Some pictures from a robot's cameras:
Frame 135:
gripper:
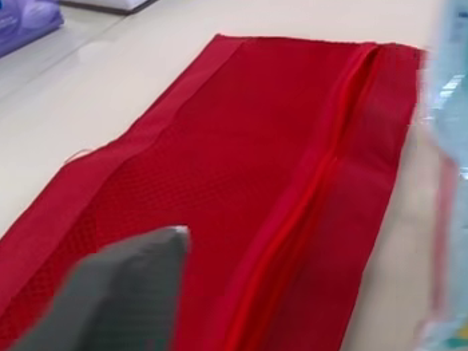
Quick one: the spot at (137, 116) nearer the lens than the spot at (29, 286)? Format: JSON {"answer": false}
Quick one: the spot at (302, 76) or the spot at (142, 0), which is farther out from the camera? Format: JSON {"answer": "spot at (142, 0)"}
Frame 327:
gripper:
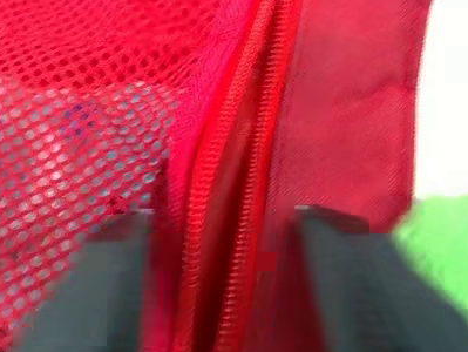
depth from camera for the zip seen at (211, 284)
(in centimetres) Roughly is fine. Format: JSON {"answer_cm": 9}
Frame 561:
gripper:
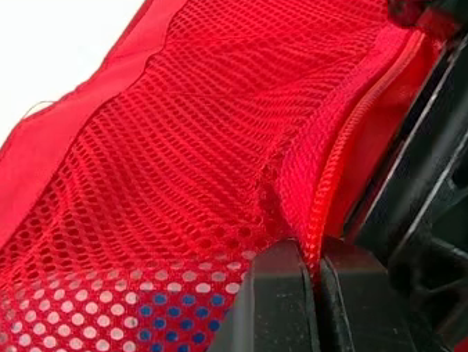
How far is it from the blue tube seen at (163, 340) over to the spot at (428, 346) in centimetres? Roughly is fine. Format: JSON {"answer_cm": 6}
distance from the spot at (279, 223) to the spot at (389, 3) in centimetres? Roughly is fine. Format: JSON {"answer_cm": 5}
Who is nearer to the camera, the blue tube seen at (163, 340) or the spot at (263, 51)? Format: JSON {"answer": "blue tube seen at (163, 340)"}
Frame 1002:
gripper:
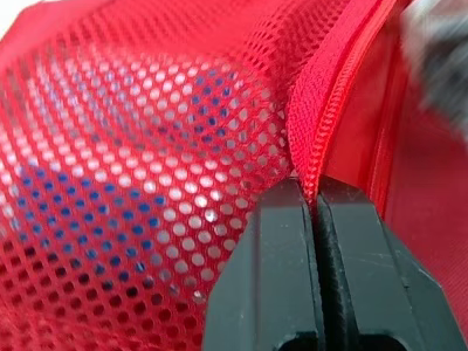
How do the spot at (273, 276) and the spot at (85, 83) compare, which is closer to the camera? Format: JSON {"answer": "spot at (273, 276)"}
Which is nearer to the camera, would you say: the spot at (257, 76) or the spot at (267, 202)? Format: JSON {"answer": "spot at (267, 202)"}
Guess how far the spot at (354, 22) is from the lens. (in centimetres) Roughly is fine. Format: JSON {"answer_cm": 12}
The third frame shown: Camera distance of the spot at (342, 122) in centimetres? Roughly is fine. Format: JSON {"answer_cm": 11}
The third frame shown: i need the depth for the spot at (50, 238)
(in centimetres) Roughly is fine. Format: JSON {"answer_cm": 14}
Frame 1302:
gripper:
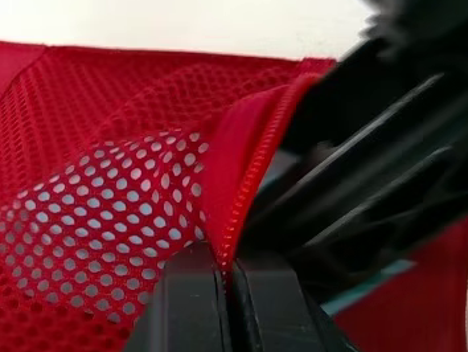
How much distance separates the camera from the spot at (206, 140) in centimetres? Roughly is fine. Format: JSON {"answer_cm": 13}
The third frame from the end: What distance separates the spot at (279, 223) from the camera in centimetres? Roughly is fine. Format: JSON {"answer_cm": 11}
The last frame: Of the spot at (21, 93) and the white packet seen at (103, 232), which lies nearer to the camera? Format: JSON {"answer": "white packet seen at (103, 232)"}
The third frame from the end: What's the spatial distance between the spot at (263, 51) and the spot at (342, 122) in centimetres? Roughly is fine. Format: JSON {"answer_cm": 8}
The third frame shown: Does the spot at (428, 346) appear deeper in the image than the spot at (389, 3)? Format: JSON {"answer": false}
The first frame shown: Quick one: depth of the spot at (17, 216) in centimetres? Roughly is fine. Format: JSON {"answer_cm": 29}
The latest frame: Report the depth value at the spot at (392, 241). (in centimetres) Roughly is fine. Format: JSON {"answer_cm": 10}
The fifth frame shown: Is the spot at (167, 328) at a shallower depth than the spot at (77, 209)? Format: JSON {"answer": true}
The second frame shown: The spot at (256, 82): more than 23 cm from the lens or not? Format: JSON {"answer": false}
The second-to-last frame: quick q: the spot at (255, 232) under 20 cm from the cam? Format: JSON {"answer": true}
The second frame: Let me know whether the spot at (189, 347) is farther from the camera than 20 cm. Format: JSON {"answer": false}
